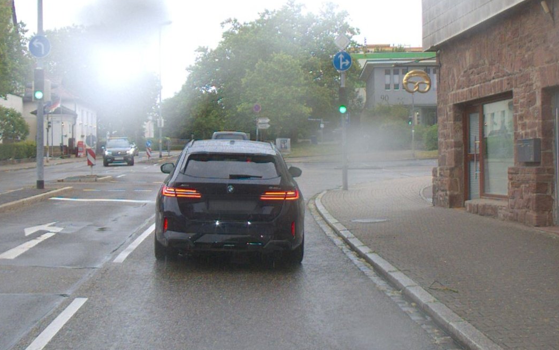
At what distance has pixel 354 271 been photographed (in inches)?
405

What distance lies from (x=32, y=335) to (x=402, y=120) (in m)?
70.6

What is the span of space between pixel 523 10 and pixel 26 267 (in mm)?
8664

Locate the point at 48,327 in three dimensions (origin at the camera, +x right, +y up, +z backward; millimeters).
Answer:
(-1903, -1198, -7072)

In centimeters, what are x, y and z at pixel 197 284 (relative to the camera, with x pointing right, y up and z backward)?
(-93, -119, -977)

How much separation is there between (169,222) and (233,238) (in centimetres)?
77

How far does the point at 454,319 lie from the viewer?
7294mm

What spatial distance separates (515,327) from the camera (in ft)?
22.7

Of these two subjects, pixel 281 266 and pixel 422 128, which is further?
pixel 422 128

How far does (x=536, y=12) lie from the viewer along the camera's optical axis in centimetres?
1342

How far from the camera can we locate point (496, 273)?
9.50 metres

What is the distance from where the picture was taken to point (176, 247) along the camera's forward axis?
9824mm

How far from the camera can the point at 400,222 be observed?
593 inches

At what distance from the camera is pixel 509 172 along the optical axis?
1425 cm

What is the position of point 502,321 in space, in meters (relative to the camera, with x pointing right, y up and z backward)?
(1.81, -1.12, -7.04)

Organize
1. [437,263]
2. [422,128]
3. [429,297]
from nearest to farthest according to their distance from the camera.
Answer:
[429,297], [437,263], [422,128]

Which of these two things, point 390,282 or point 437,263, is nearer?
point 390,282

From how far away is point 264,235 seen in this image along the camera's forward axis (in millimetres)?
9904

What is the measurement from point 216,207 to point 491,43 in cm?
750

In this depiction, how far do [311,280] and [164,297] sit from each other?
203 cm

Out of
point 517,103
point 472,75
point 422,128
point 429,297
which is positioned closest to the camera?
point 429,297

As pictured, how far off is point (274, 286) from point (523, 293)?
2.78m

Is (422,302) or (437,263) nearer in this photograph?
(422,302)
